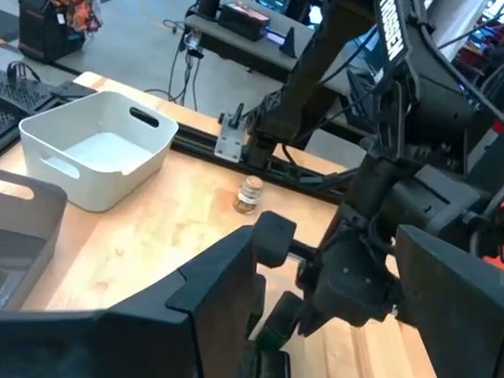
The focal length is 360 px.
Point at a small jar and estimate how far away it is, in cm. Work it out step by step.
Location: (249, 195)
Edge pixels: (242, 212), (255, 176)
Size in the image = sqrt((255 - 242)**2 + (212 - 176)**2) = 38 px
Actual size ~ 6.6 cm
Distance = focal length * actual size / size in the image = 360 * 6.6 / 38 = 62.5 cm
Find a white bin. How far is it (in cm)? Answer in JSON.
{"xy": [95, 141], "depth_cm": 59.0}
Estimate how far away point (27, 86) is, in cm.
107.2
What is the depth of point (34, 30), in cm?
213.5
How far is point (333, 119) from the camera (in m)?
0.998
